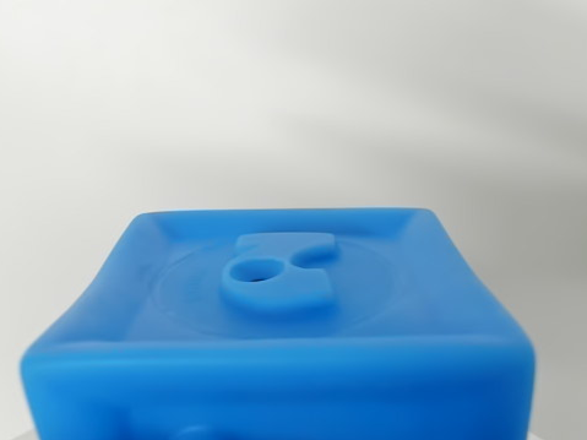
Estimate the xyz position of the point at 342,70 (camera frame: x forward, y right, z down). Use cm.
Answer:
(25.0, 2.0, -6.0)

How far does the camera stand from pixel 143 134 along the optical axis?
25.6 cm

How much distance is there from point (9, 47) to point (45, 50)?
14 mm

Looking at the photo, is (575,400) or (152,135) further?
(575,400)

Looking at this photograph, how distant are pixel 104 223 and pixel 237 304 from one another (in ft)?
0.649

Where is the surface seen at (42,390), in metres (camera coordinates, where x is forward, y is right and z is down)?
(0.071, -0.029, 0.019)

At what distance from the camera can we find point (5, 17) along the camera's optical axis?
24.4cm

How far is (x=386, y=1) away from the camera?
243 mm

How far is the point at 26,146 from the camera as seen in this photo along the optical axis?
0.257 meters

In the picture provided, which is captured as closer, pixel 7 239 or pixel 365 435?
pixel 365 435

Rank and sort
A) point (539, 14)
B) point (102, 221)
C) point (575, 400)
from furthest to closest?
point (575, 400)
point (102, 221)
point (539, 14)

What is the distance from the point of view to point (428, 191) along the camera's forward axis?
263 millimetres

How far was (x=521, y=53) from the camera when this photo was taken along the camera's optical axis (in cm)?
24.8

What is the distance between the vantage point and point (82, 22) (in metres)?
0.244

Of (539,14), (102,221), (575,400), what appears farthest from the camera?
(575,400)

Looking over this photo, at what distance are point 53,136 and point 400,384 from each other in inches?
8.72

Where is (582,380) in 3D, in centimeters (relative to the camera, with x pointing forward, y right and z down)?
(28.7, 13.3, 7.4)

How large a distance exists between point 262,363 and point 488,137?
0.692 feet

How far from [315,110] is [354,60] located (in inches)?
0.99

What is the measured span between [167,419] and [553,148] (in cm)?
22.9

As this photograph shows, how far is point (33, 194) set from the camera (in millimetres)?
262

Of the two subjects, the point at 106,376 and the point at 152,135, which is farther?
the point at 152,135

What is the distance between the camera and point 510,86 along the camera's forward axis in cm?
25.2
